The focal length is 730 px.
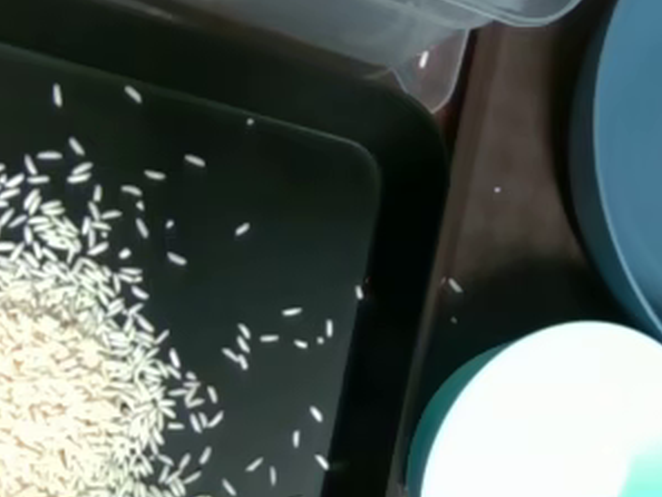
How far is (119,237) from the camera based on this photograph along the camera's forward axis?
0.25 m

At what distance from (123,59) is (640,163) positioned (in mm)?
205

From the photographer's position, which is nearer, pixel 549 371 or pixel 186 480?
pixel 186 480

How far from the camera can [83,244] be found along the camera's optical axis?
243 mm

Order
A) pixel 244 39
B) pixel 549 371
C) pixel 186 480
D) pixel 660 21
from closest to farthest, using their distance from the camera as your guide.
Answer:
pixel 244 39 < pixel 186 480 < pixel 549 371 < pixel 660 21

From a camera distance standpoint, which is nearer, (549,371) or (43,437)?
(43,437)

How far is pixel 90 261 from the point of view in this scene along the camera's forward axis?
243 mm

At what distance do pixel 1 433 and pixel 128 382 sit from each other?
41 millimetres

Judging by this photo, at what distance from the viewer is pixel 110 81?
0.811ft

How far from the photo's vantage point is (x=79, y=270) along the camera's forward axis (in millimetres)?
242

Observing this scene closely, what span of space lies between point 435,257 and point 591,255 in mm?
73

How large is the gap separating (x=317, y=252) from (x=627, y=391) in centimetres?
12.9

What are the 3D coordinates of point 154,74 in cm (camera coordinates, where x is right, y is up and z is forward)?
(-5.7, 5.6, 24.5)

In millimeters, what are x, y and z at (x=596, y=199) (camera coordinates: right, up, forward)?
(92, 17, 246)

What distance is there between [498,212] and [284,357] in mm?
100

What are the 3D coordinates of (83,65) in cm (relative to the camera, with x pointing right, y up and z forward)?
(-8.0, 5.9, 24.5)

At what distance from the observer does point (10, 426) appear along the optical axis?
0.23m

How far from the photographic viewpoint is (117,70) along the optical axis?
245 mm

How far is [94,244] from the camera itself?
244 millimetres

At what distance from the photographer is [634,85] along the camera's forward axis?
0.30 m

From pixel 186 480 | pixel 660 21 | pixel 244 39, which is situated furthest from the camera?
pixel 660 21

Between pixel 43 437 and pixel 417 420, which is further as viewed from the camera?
pixel 417 420

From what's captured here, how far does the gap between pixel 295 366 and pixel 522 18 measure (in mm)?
141
